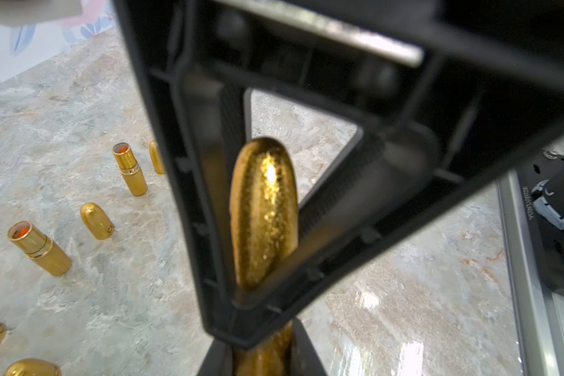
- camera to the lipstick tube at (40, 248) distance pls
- It's about 0.214 meters away.
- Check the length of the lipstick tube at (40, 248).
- 0.058 meters, roughly.
